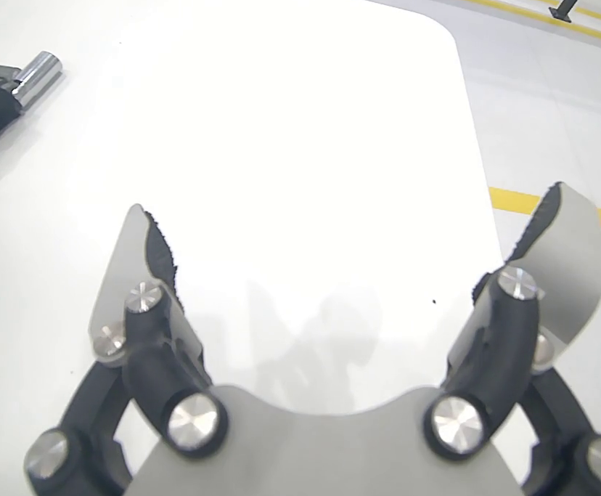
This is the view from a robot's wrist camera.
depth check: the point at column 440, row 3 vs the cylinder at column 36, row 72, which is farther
The point at column 440, row 3 is deeper.
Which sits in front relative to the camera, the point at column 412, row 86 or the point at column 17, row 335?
The point at column 17, row 335.
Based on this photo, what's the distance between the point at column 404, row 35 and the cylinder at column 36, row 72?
The distance is about 34.6 centimeters.
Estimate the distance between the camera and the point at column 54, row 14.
About 30.1 centimeters from the camera.
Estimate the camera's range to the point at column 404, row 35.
I'd estimate 34.7 centimeters.
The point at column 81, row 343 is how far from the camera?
It's roughly 19.9 centimeters from the lens.
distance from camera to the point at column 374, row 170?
Roughly 26.6 centimeters.
